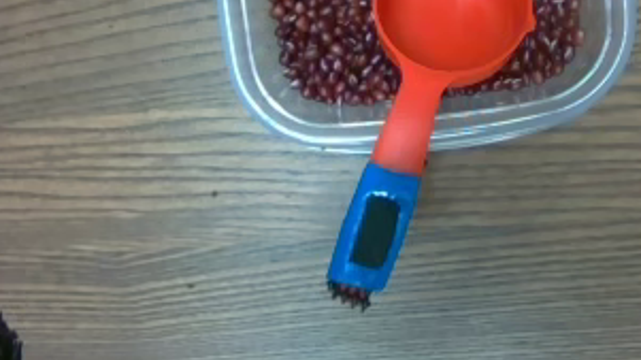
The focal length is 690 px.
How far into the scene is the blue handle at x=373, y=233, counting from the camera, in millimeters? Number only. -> 256
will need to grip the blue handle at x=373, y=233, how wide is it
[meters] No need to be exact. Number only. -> 0.02
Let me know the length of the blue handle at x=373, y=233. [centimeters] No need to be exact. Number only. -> 4
